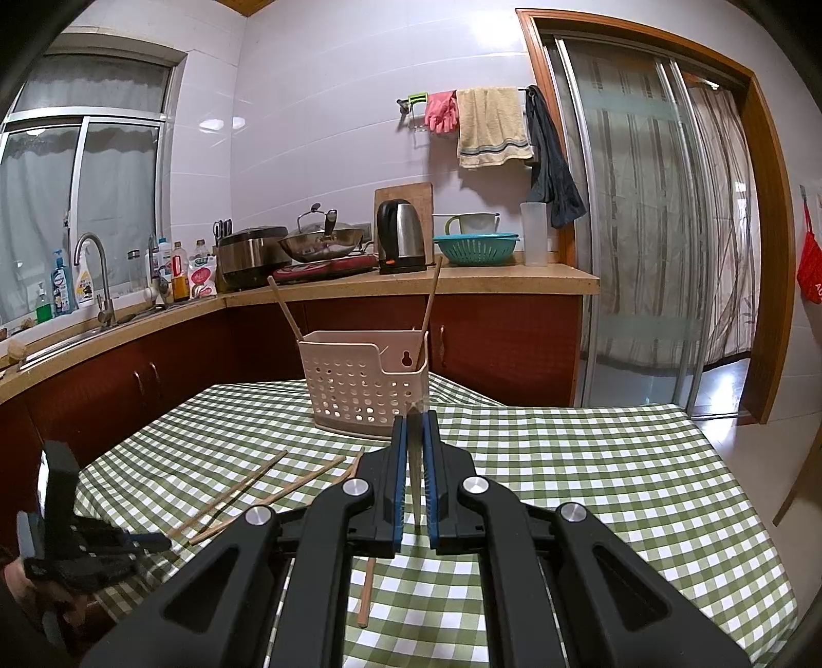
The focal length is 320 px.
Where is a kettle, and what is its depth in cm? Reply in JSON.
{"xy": [398, 221], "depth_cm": 87.4}
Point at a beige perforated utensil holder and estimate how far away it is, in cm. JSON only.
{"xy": [360, 381], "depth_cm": 42.0}
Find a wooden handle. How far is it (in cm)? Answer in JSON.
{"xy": [286, 312], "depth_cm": 41.6}
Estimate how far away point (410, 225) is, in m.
0.898
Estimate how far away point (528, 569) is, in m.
0.045
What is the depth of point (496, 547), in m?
0.052
